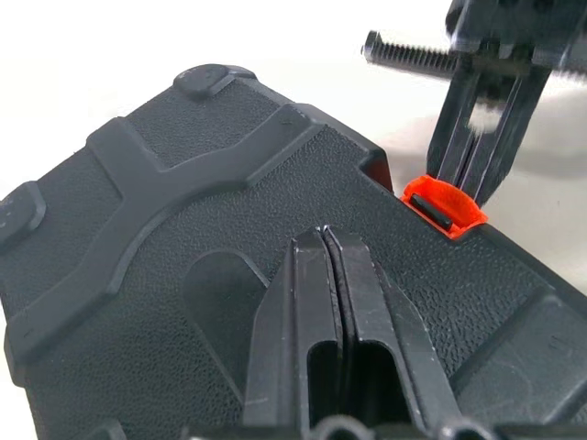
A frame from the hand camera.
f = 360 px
the point at (233, 153) camera distance ... 12.7 cm
the point at (323, 118) observed depth ... 12.9 cm
farther target (the point at (109, 137), the point at (234, 200)) ... the point at (109, 137)
camera-to-point at (82, 150) distance ... 15.2 cm
line length the point at (233, 153) to the point at (109, 137) ... 5.9 cm
